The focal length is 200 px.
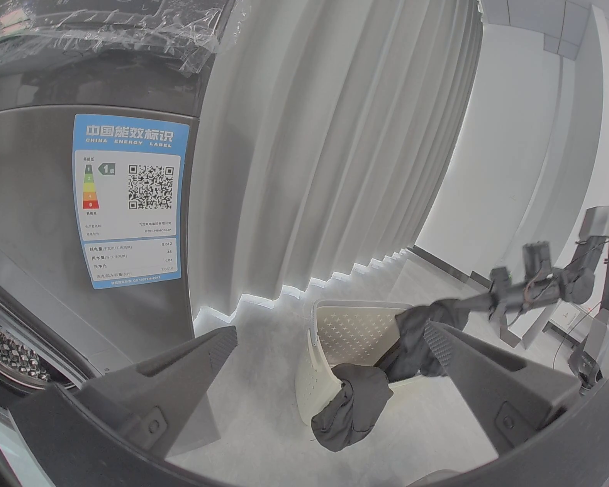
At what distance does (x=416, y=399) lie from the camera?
61.3cm

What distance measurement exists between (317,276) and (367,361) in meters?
0.548

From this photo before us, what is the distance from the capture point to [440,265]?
6.279ft

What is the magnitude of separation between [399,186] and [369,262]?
609mm

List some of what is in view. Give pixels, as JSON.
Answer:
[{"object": "blue-and-white label", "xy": [131, 201]}]

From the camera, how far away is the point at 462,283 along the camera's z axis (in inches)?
65.84

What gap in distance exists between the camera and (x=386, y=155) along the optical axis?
0.935 m

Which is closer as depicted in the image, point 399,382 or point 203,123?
point 399,382

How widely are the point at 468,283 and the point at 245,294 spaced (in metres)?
2.170

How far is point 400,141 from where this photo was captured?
3.035ft

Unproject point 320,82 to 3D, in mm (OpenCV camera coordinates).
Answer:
(41, -533, 540)

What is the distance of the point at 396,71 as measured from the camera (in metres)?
0.654

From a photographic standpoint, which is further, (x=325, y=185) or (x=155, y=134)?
(x=325, y=185)

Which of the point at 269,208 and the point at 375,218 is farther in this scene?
the point at 375,218

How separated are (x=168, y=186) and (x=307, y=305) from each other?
980mm

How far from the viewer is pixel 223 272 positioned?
2.363 feet

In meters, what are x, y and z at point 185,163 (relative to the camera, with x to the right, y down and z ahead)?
(-0.073, -0.047, 0.108)

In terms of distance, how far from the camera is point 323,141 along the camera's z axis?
24.93 inches
